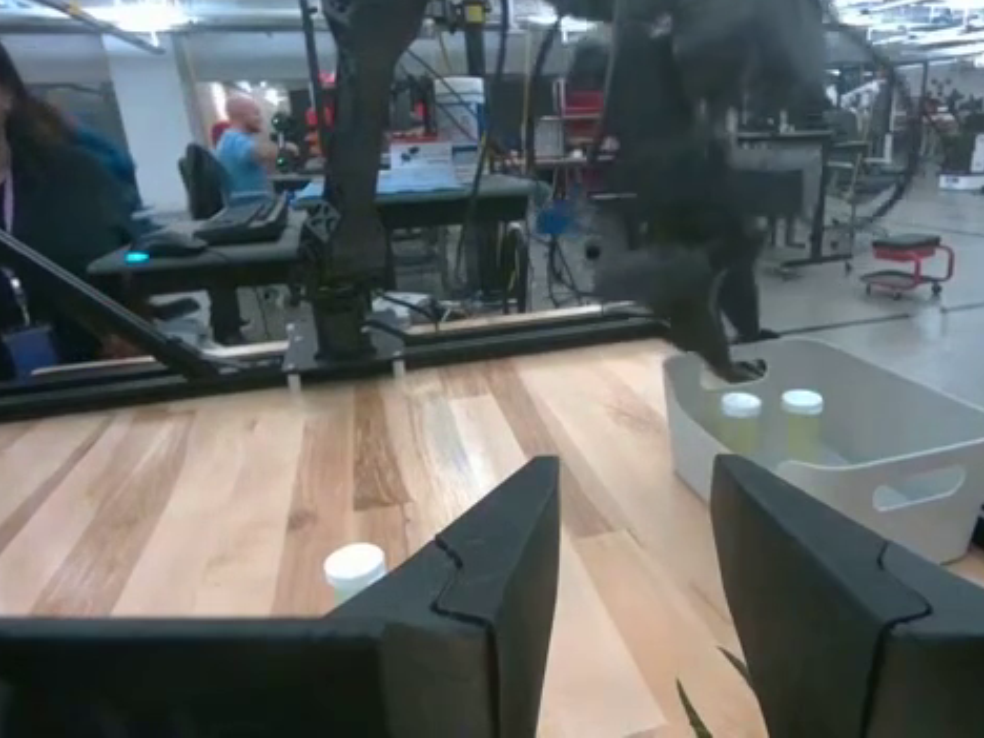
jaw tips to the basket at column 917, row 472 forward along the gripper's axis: 21.5 centimeters
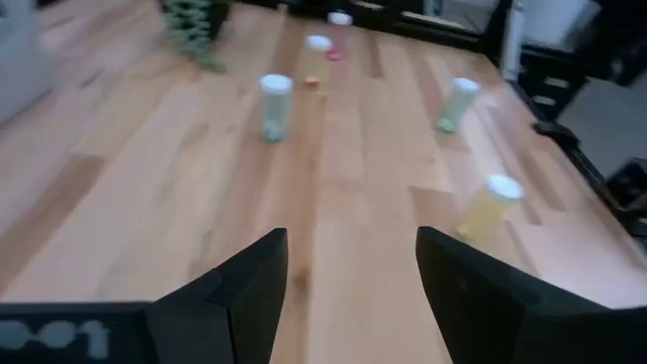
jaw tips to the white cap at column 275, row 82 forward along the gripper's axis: 21.0 centimeters
